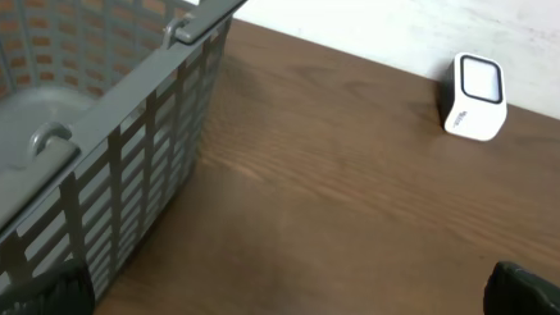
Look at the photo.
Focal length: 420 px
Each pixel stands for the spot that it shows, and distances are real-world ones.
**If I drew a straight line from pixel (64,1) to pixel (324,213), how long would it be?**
Approximately 368 millimetres

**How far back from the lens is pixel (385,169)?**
Approximately 578 millimetres

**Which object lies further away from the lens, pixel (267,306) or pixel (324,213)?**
Pixel (324,213)

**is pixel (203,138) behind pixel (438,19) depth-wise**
Nope

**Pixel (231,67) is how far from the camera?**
Approximately 657 millimetres

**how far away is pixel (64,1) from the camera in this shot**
Approximately 421 millimetres

